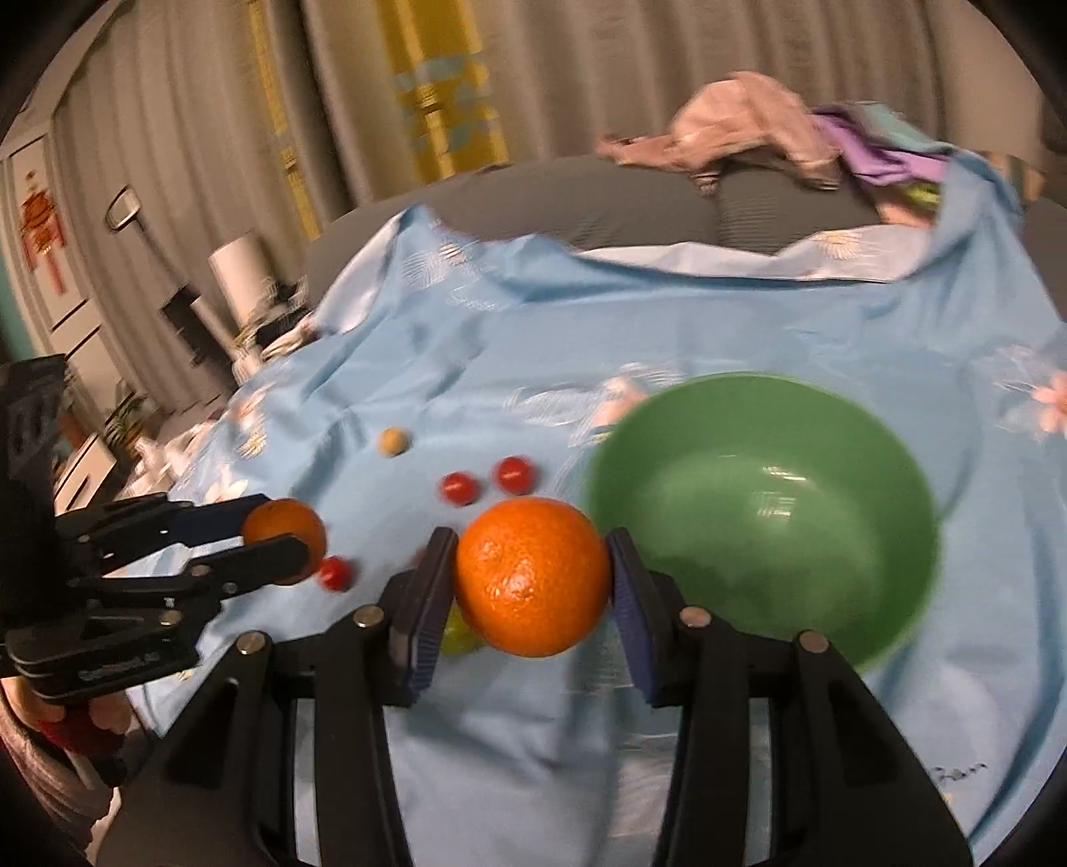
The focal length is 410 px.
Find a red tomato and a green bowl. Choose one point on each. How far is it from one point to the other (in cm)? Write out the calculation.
Red tomato: pixel (517, 473), depth ≈ 30.7 cm
Green bowl: pixel (783, 507), depth ≈ 24.8 cm
Difference across the image ≈ 19.0 cm
Depth difference = 30.7 − 24.8 = 5.9 cm
Distance = √(difference across the image² + depth difference²) = √(19.0² + 5.9²) = 19.9 cm
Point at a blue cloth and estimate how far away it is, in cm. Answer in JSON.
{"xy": [491, 350], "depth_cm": 49.1}
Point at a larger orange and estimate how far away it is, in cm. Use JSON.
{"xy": [531, 558], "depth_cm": 9.5}
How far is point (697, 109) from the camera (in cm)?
43.7
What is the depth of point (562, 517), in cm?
10.4
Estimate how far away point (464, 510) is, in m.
0.317
